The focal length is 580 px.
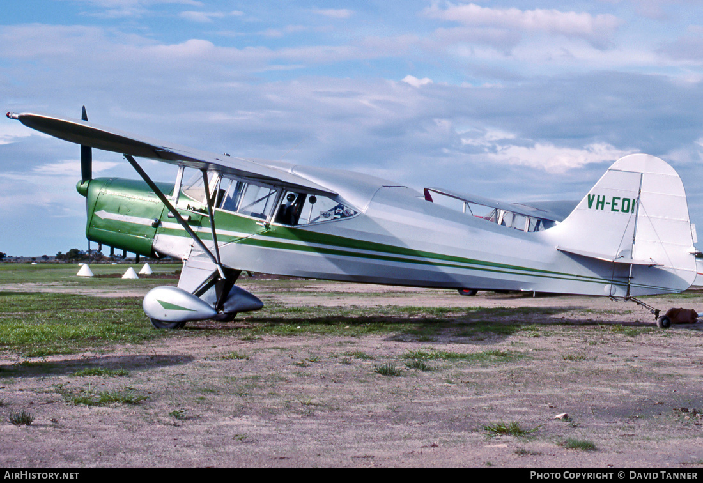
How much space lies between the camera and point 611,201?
32.6ft

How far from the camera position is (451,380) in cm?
595

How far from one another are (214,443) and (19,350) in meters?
4.72

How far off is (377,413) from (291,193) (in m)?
6.11

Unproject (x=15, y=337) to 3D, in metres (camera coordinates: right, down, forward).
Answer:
(-4.73, 1.34, 8.15)

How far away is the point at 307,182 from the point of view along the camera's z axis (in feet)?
33.1

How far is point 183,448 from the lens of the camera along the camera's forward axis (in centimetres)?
366

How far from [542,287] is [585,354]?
7.81 feet

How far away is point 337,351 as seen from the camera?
7.74 meters

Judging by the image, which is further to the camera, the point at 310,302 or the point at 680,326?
the point at 310,302

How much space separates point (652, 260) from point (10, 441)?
9.59 meters

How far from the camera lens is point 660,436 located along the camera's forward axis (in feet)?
13.1

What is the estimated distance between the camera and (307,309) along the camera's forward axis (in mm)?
13477

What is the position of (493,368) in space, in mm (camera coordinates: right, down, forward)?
(1615, 1448, 6621)

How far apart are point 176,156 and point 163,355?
303 centimetres

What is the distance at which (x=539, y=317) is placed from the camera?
12312 mm

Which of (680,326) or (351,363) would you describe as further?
(680,326)

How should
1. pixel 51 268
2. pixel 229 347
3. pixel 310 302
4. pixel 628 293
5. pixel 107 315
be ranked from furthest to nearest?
pixel 51 268 > pixel 310 302 > pixel 107 315 > pixel 628 293 > pixel 229 347

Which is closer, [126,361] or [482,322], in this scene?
[126,361]

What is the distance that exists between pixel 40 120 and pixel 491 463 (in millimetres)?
6534

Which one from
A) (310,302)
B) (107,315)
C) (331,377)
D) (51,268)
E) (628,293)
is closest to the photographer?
(331,377)

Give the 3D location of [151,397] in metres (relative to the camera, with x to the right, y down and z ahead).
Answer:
(-1.73, 1.35, 5.00)

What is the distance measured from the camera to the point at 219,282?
420 inches
